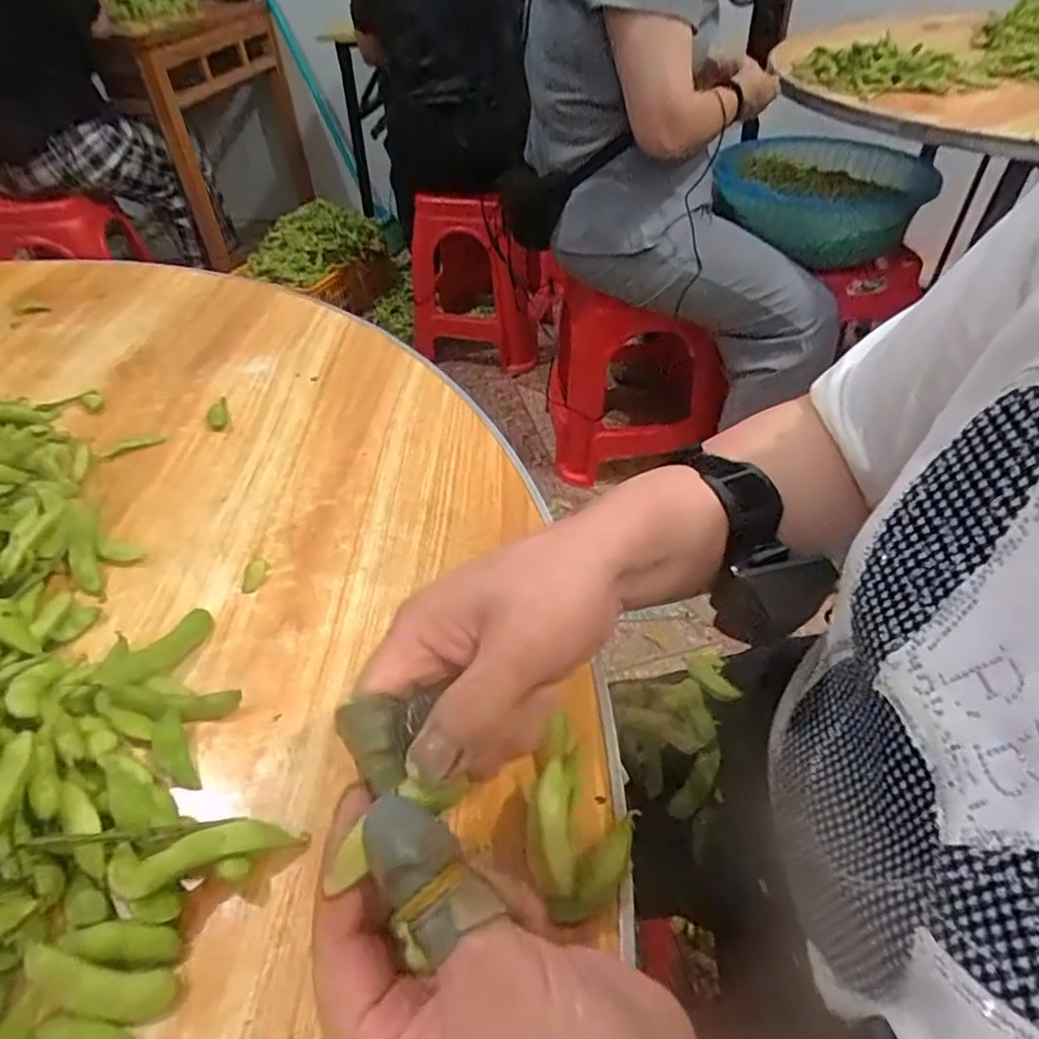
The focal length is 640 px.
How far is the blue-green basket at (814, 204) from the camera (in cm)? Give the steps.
Edges: (712, 190), (941, 190)
True span: about 45.1 cm
Span in the image = 941 - 712 = 229 px
Depth = focal length * true span / span in the image = 640 * 45.1 / 229 = 126.0 cm
